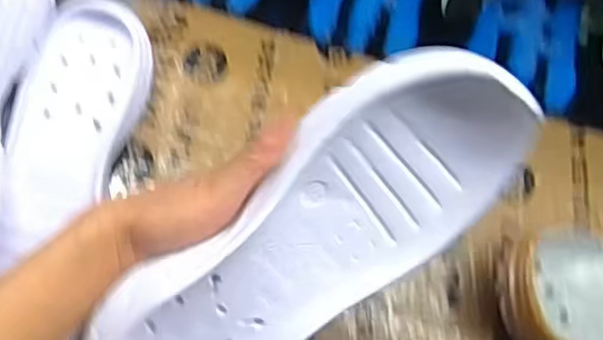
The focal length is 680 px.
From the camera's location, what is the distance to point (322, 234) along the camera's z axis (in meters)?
0.363

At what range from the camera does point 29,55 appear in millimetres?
440

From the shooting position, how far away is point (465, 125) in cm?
33.1

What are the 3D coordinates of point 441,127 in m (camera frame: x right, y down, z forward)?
(0.065, -0.021, 0.334)

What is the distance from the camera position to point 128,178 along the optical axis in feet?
1.552

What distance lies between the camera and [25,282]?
33.2cm

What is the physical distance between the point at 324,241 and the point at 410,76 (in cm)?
10.3

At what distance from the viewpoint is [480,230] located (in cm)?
51.7

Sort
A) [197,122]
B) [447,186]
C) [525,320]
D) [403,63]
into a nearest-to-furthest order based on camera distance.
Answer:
1. [403,63]
2. [447,186]
3. [525,320]
4. [197,122]

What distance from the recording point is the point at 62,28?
469 millimetres

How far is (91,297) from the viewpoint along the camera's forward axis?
0.348 m

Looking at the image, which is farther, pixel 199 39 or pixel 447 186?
pixel 199 39

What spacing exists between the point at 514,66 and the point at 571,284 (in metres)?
0.199

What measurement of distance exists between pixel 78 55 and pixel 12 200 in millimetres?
114

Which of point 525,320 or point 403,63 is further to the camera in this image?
point 525,320

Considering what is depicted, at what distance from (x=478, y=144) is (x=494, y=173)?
0.062 ft

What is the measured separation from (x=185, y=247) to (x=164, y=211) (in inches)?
0.84

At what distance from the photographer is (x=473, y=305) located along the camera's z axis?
1.633 ft

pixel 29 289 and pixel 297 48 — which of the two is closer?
pixel 29 289

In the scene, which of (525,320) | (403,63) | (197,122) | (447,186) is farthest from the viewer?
(197,122)

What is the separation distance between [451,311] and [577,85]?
255 millimetres

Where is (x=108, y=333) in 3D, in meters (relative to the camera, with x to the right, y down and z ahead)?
(-0.101, 0.085, 0.347)

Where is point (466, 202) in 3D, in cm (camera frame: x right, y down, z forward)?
(8.2, 1.6, 35.9)
